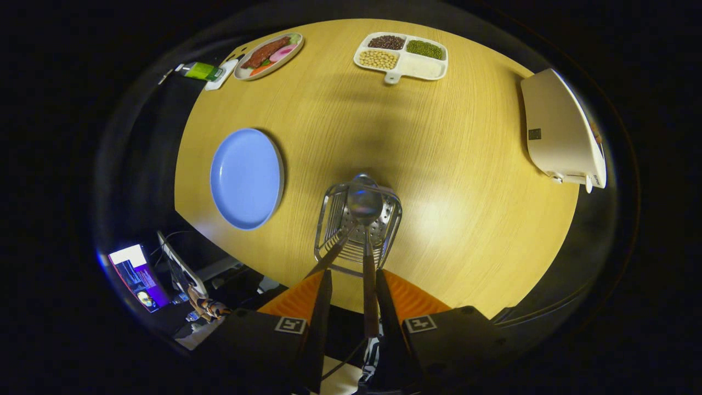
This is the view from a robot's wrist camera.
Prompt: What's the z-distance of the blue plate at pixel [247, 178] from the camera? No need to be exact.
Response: 30 centimetres

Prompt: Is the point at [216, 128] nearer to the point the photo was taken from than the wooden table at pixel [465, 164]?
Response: no

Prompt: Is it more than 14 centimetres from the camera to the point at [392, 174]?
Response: yes

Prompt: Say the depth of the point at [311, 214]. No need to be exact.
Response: 29 centimetres

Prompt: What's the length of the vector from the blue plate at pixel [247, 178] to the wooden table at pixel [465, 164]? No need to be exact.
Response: 38 centimetres

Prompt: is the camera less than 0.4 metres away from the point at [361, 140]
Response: yes

